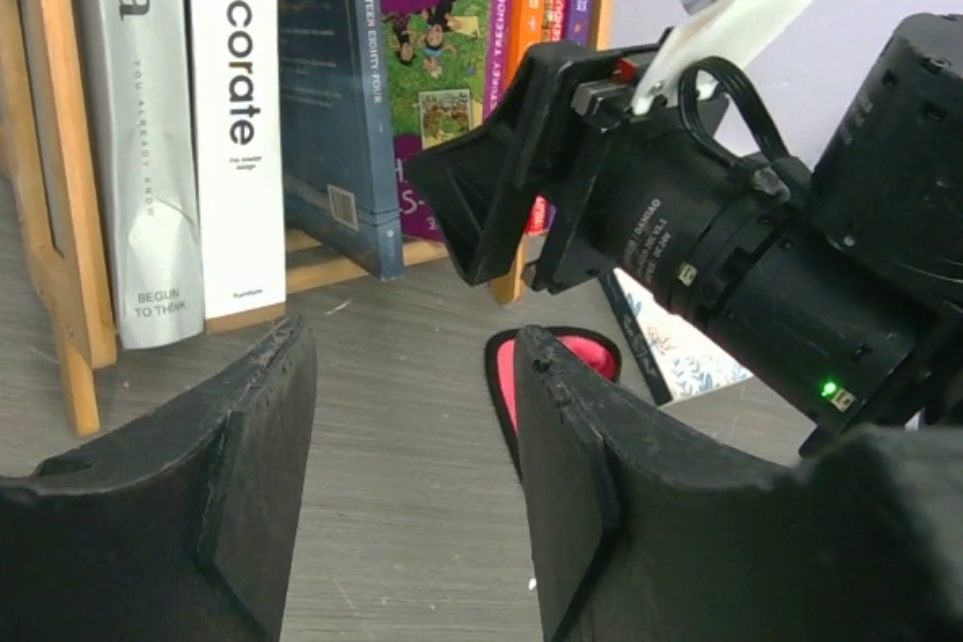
Estimate the distance from the fingertips to the small light-wood slatted book rack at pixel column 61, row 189.
A) 12.2 inches
B) 5.9 inches
C) 8.5 inches
D) 4.1 inches
Answer: C
